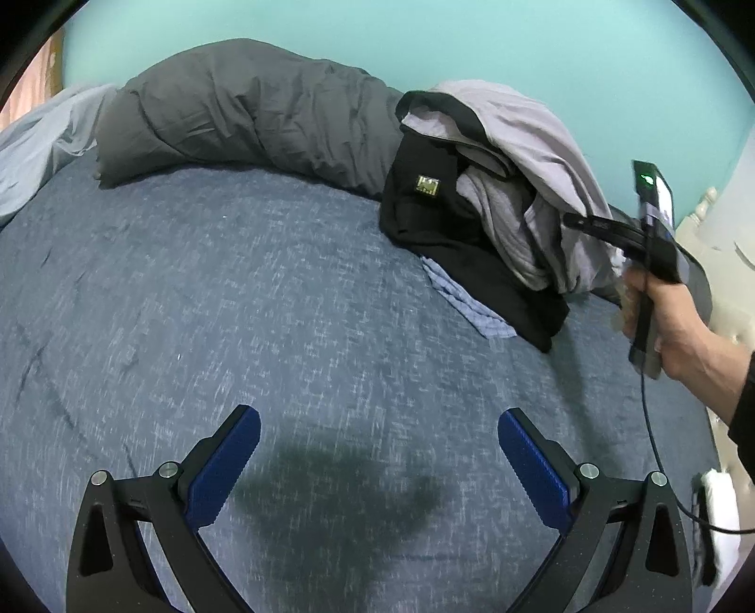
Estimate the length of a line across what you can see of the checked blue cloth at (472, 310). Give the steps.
Physical size ≈ 14.5 cm
Edges: (424, 270), (506, 338)
Apparent size = √((506 - 424)² + (338 - 270)²) = 107 px
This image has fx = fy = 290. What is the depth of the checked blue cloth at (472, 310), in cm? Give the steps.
Depth = focal length × physical size / apparent size = 290 × 14.5 / 107 = 39.3 cm
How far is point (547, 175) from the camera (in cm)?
27.9
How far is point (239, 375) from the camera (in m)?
0.23
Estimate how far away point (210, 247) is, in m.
0.30
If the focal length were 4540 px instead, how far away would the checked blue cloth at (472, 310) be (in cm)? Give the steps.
Depth = focal length × physical size / apparent size = 4540 × 14.5 / 107 = 615.2 cm
